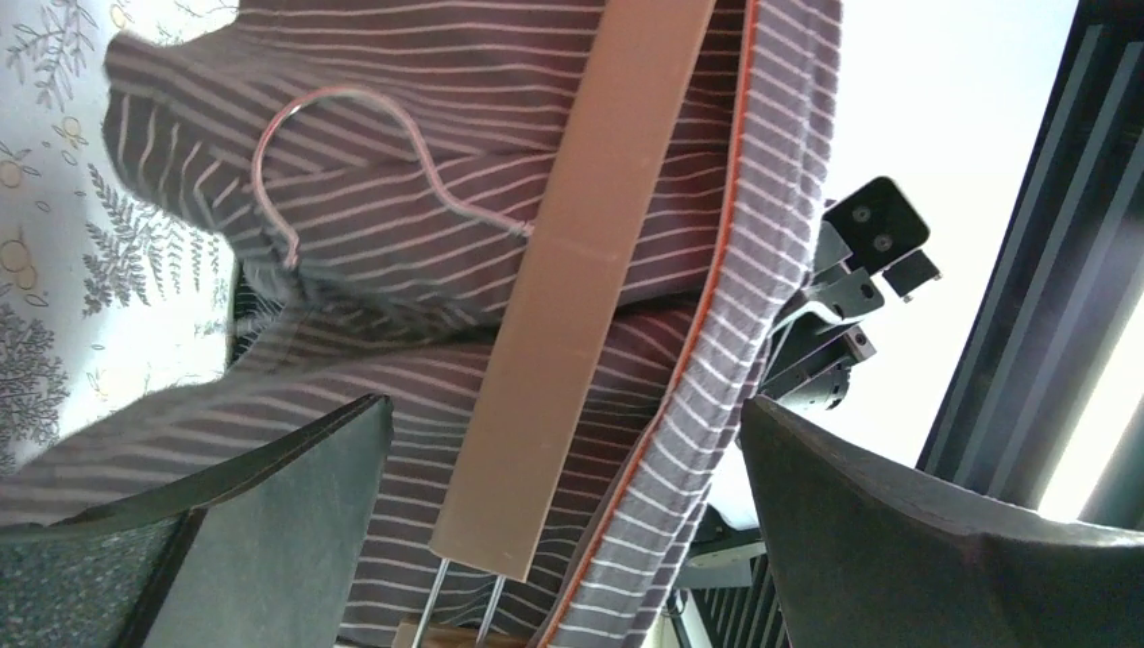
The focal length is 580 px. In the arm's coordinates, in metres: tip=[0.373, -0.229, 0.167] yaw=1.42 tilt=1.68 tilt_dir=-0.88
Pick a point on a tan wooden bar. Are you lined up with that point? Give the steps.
Tan wooden bar: at (580, 270)
Going straight down, the gripper lands at: (564, 405)
Error right in the image: about -0.003 m
Error up in the image: about -0.035 m (measured parallel to the ground, though from here the point appears above the landing spot)
Image right, in the arm's axes = (cos(yaw), sin(yaw)) = (cos(1.42), sin(1.42)) = (0.150, 0.989)
Image up, in the arm's axes = (-sin(yaw), cos(yaw)) = (-0.989, 0.150)
Move = error right * image right + error up * image up = -0.003 * (0.150, 0.989) + (-0.035) * (-0.989, 0.150) = (0.034, -0.008) m
Target = tip + move = (0.373, -0.229) + (0.034, -0.008) = (0.407, -0.237) m
Length of the move = sqrt(0.034^2 + (-0.008)^2) = 0.035 m
Lined up (within 0.02 m)? 0.035 >= 0.02, so no
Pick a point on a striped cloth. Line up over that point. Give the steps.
Striped cloth: at (406, 270)
Going straight down, the gripper lands at: (564, 405)
Error right in the image: about -0.011 m
Error up in the image: about -0.035 m (measured parallel to the ground, though from here the point appears above the landing spot)
Image right, in the arm's axes = (cos(yaw), sin(yaw)) = (cos(1.42), sin(1.42)) = (0.150, 0.989)
Image up, in the arm's axes = (-sin(yaw), cos(yaw)) = (-0.989, 0.150)
Move = error right * image right + error up * image up = -0.011 * (0.150, 0.989) + (-0.035) * (-0.989, 0.150) = (0.033, -0.016) m
Target = tip + move = (0.373, -0.229) + (0.033, -0.016) = (0.406, -0.245) m
Length of the move = sqrt(0.033^2 + (-0.016)^2) = 0.037 m
Already lined up (within 0.02 m)? 0.037 >= 0.02, so no
